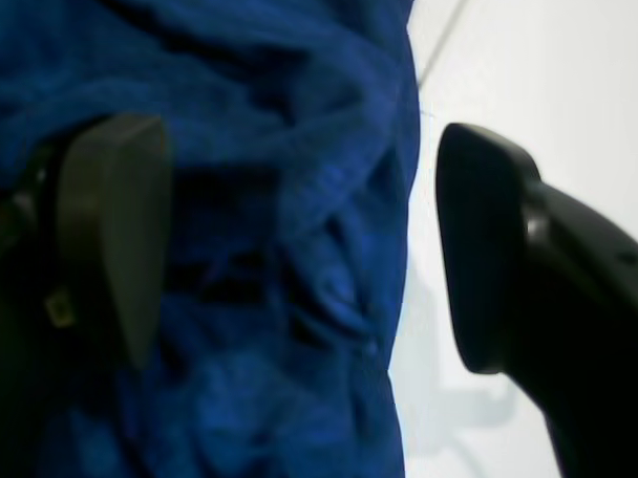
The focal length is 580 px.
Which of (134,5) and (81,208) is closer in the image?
(81,208)

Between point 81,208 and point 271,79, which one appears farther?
point 271,79

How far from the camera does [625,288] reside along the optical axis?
6.8cm

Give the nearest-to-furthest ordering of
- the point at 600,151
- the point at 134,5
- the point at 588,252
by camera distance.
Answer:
the point at 588,252, the point at 134,5, the point at 600,151

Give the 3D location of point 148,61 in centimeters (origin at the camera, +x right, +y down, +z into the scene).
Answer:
(-4.0, -4.2, 13.2)

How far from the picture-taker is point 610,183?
0.18 meters

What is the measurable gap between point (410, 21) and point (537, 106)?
1.79 inches

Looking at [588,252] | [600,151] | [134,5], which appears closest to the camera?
[588,252]

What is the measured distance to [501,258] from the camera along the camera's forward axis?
0.289 ft

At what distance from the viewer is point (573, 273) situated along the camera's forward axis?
0.07 m

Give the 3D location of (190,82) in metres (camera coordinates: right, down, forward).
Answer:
(-0.030, -0.037, 0.133)

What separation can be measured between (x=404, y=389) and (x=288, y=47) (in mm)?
109

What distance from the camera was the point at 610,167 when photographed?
0.18 metres

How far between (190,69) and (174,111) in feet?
0.04

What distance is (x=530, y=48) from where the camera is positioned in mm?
167

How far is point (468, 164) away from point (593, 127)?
9.8 cm

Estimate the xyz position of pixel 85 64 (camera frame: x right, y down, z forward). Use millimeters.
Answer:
(-54, -41, 130)

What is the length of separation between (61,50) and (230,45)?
3.9 centimetres

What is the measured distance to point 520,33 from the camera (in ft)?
0.54

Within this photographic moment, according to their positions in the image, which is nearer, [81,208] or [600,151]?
[81,208]

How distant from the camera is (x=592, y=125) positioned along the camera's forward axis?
0.569 feet

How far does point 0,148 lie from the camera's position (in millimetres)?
127
